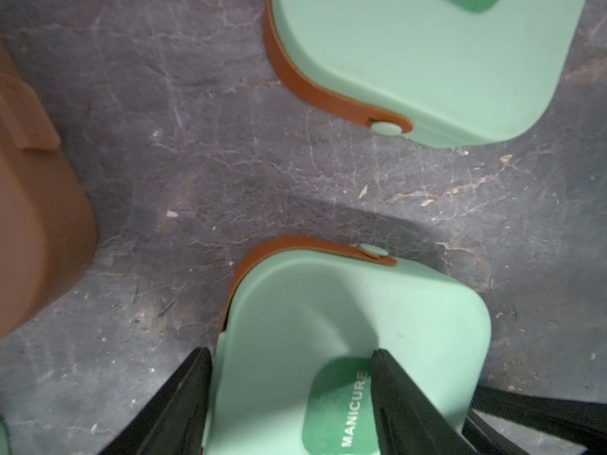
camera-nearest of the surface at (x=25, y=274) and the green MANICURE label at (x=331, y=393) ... the surface at (x=25, y=274)
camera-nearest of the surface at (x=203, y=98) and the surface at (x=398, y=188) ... the surface at (x=203, y=98)
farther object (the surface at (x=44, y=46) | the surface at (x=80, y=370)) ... the surface at (x=80, y=370)
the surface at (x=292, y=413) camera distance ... 9.2 centimetres
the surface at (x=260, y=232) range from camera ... 10.1 centimetres
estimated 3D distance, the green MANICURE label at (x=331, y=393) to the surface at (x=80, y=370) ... 9.5 centimetres
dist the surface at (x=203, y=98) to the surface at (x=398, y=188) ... 8.5 centimetres
